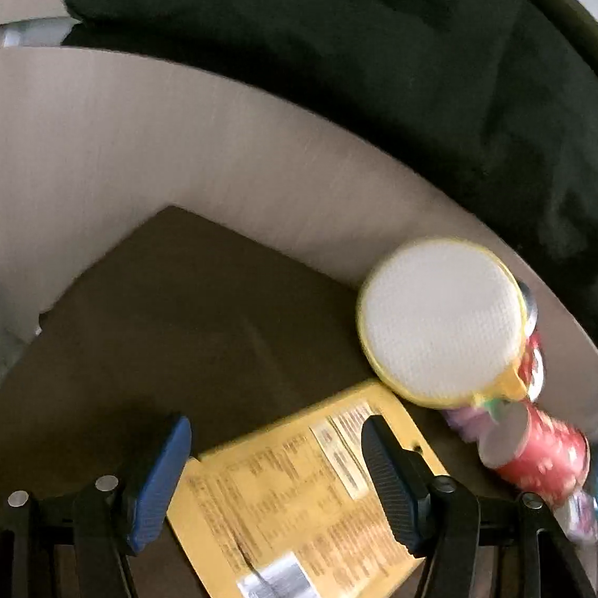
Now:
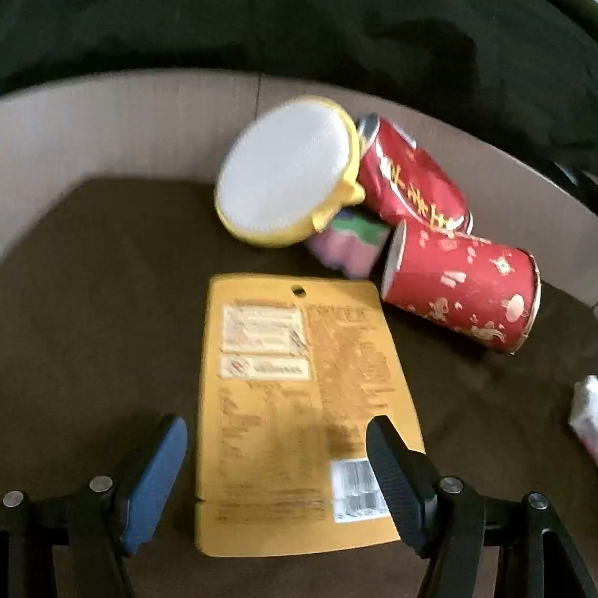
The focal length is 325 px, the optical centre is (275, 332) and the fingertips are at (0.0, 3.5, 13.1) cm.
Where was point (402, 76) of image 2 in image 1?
[556, 254]
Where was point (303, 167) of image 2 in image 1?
[475, 337]
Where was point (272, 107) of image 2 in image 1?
[440, 234]
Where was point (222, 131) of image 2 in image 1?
[370, 227]
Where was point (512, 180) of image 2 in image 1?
[576, 346]
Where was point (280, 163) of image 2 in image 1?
[453, 320]
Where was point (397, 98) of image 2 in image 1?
[535, 265]
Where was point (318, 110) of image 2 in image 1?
[499, 276]
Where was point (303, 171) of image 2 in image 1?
[475, 341]
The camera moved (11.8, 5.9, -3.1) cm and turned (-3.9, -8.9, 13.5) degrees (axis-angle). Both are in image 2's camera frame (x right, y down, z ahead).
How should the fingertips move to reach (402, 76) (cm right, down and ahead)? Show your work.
Match in image 1: (556, 254)
Lens distortion: too large to triangulate
Depth by eye ≈ 15.3 cm
Right of the camera ≈ 8.5 cm
Down from the camera ≈ -17.2 cm
Offset = (right, down, depth) - fingertips = (8.5, -17.2, 15.3) - (0.0, 3.5, 13.1) = (8.5, -20.7, 2.2) cm
Would closing now pinch that exact spot? no
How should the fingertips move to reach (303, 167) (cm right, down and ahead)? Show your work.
Match in image 1: (475, 337)
Lens distortion: too large to triangulate
Depth by eye ≈ 16.8 cm
Right of the camera ≈ 1.6 cm
Down from the camera ≈ -9.4 cm
Offset = (right, down, depth) - fingertips = (1.6, -9.4, 16.8) - (0.0, 3.5, 13.1) = (1.6, -12.9, 3.7) cm
Would closing now pinch that exact spot? no
